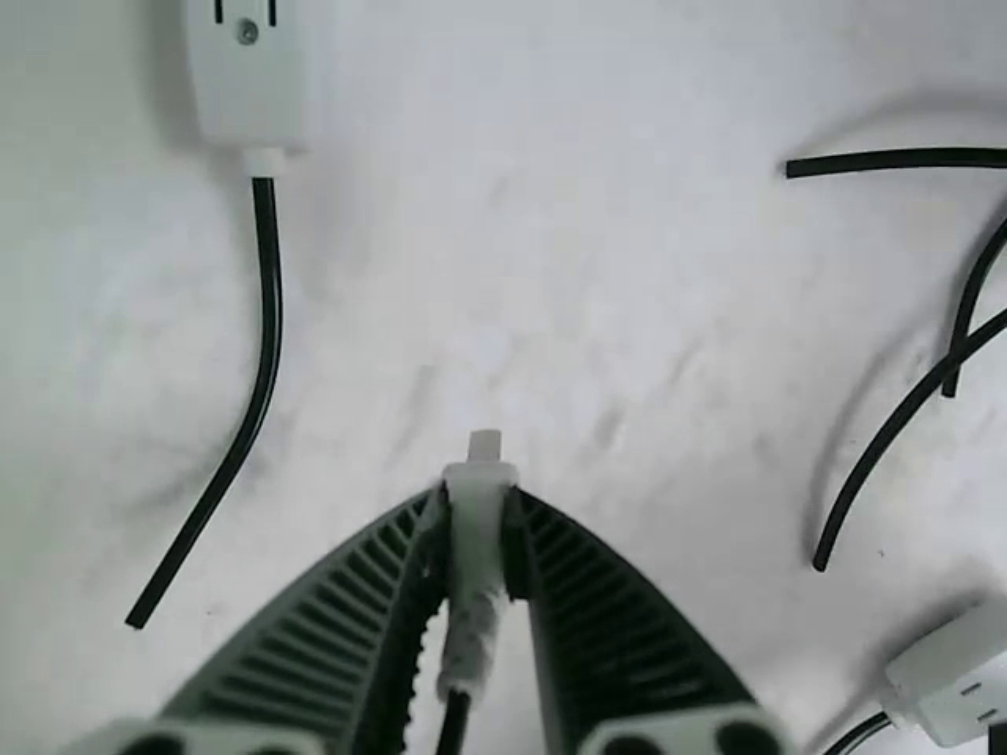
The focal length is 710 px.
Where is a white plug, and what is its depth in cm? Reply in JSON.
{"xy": [257, 63], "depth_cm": 15.2}
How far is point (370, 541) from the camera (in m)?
0.113
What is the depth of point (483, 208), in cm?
18.1
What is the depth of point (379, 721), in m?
0.082
